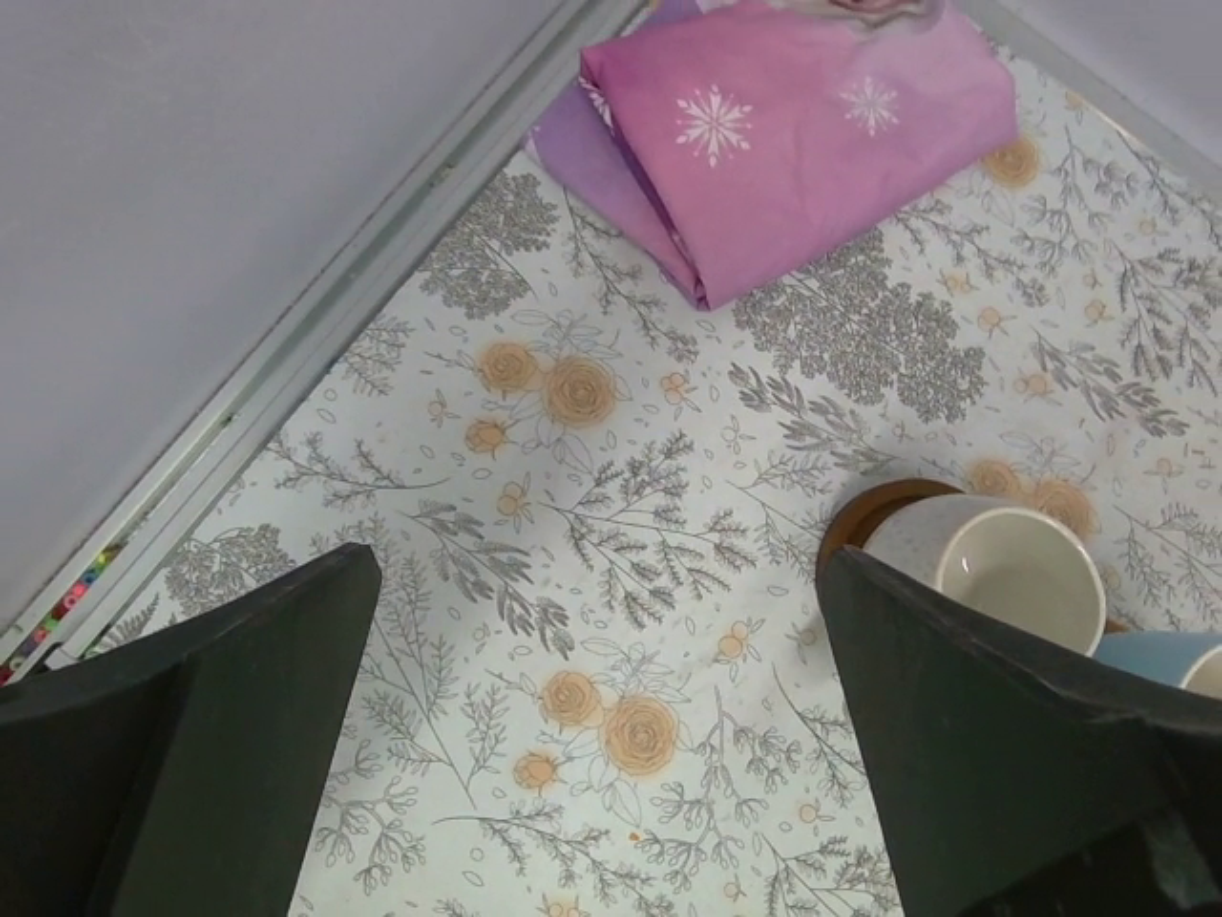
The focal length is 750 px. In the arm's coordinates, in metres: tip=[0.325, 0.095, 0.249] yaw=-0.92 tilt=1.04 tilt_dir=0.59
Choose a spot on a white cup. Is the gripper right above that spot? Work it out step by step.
White cup: at (1007, 562)
Where the gripper would land: (556, 577)
Error right in the picture ≈ 0.210 m
Error up in the picture ≈ 0.007 m
Picture right, in the arm's axes = (cos(yaw), sin(yaw)) = (cos(-0.92), sin(-0.92)) = (0.606, -0.796)
Picture up, in the arm's axes = (-sin(yaw), cos(yaw)) = (0.796, 0.606)
Move = error right · picture right + error up · picture up = 0.210 · (0.606, -0.796) + 0.007 · (0.796, 0.606) = (0.133, -0.163) m
New position = tip + move = (0.325, 0.095) + (0.133, -0.163) = (0.458, -0.068) m
Length of the move = √(0.133² + (-0.163)²) = 0.210 m
Lined up (within 0.02 m)? 0.210 ≥ 0.02, so no
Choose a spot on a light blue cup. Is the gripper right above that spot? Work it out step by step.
Light blue cup: at (1180, 660)
Where the gripper would land: (556, 577)
Error right in the picture ≈ 0.257 m
Error up in the picture ≈ -0.034 m
Picture right, in the arm's axes = (cos(yaw), sin(yaw)) = (cos(-0.92), sin(-0.92)) = (0.606, -0.796)
Picture up, in the arm's axes = (-sin(yaw), cos(yaw)) = (0.796, 0.606)
Move = error right · picture right + error up · picture up = 0.257 · (0.606, -0.796) + (-0.034) · (0.796, 0.606) = (0.129, -0.225) m
New position = tip + move = (0.325, 0.095) + (0.129, -0.225) = (0.454, -0.130) m
Length of the move = √(0.129² + (-0.225)²) = 0.259 m
Lined up (within 0.02 m)? 0.259 ≥ 0.02, so no
